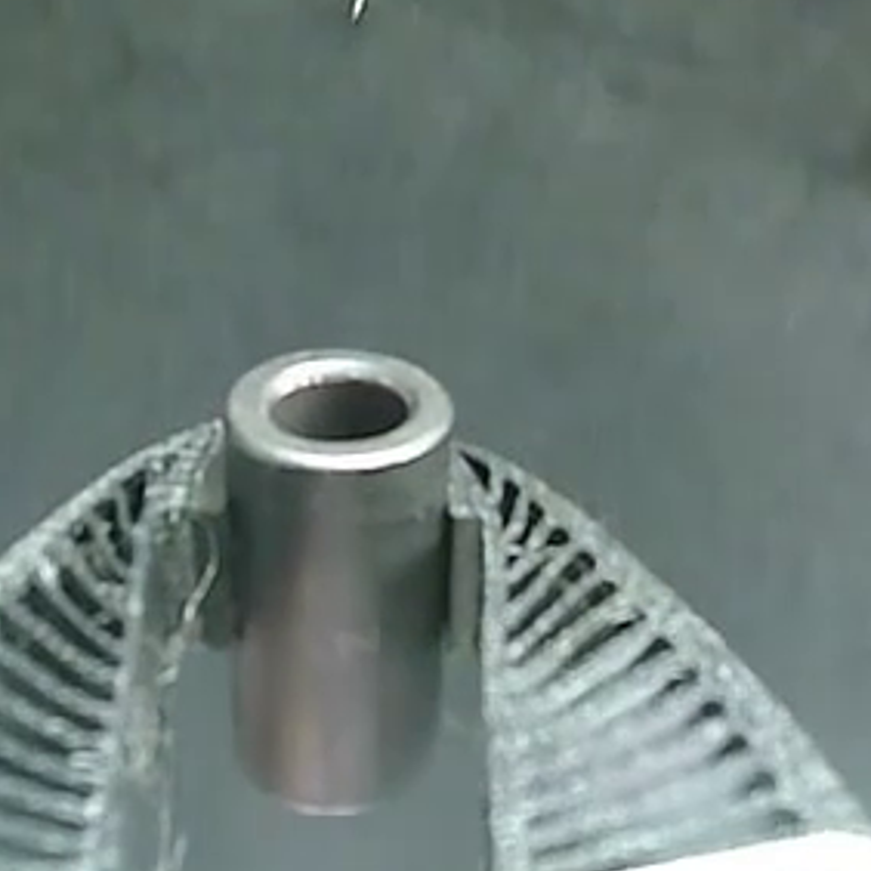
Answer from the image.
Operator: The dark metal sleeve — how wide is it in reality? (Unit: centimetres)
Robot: 2.0 cm
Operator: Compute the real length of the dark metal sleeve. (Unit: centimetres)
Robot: 4.2 cm
